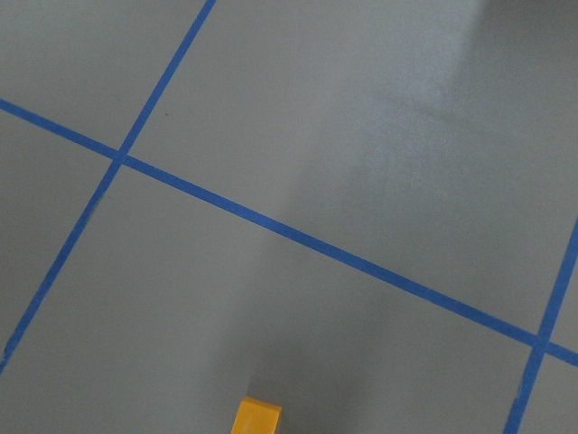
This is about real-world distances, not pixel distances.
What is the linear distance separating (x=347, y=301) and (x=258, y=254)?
0.086 m

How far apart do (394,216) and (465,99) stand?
0.130m

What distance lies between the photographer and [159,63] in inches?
16.42

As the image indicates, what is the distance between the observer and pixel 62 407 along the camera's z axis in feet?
1.143

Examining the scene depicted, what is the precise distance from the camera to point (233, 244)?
369mm

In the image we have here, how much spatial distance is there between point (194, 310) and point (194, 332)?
0.71 inches

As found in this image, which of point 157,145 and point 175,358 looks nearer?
point 175,358

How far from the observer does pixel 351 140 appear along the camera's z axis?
382mm

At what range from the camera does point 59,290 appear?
14.65 inches

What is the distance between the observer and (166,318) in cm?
35.9

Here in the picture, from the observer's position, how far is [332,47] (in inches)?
15.95

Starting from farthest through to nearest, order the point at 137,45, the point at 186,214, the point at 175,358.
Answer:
the point at 137,45 > the point at 186,214 > the point at 175,358

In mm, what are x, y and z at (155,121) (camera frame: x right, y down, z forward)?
(-130, -91, 403)

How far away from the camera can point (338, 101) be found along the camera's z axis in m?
0.392

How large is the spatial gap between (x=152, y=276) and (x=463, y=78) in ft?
1.102

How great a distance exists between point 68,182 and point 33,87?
0.374ft

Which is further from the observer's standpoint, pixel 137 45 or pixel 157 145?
pixel 137 45

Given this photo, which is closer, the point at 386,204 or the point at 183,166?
the point at 386,204

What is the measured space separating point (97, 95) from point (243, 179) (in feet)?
0.575

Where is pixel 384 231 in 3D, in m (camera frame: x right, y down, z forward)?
(0.081, 0.014, 0.361)

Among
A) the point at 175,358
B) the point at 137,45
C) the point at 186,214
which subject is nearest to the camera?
the point at 175,358

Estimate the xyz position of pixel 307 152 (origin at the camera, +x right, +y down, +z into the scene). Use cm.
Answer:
(1.6, -5.8, 38.3)

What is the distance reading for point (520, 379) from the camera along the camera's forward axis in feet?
1.069
